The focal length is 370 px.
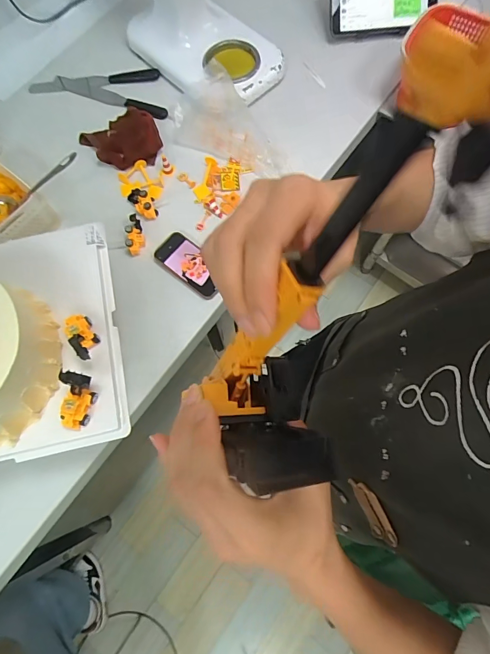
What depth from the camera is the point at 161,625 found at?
3.923 ft

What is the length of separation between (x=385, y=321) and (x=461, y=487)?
18.4 cm

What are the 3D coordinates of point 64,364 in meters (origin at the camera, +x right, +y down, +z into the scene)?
(-0.256, 0.054, 0.526)

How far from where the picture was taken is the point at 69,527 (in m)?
1.235

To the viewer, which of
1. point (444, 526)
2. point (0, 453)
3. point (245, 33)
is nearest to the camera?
point (444, 526)

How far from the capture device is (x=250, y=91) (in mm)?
817

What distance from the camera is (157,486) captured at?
1.372 m

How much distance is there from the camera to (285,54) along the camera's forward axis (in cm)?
85.7

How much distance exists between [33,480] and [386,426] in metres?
0.614

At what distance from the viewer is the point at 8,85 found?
1.009 metres

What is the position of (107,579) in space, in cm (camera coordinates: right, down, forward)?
(-45.7, 83.5, 122.8)

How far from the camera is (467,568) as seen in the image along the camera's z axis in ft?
0.790

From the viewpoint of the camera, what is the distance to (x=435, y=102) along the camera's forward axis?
0.378ft

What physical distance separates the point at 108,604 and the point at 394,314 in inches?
53.72

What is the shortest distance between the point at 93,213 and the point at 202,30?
1.648ft

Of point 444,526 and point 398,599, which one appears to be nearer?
point 444,526

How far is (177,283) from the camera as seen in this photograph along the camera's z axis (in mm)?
724

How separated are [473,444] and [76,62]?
3.648 ft

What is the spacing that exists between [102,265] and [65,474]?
36.8cm

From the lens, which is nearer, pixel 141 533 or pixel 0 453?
pixel 0 453

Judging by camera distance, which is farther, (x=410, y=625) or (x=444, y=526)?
(x=410, y=625)

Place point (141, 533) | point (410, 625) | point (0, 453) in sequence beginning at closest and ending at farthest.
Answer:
1. point (410, 625)
2. point (0, 453)
3. point (141, 533)

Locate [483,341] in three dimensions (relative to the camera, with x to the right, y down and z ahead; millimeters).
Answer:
(163, 10, 253)
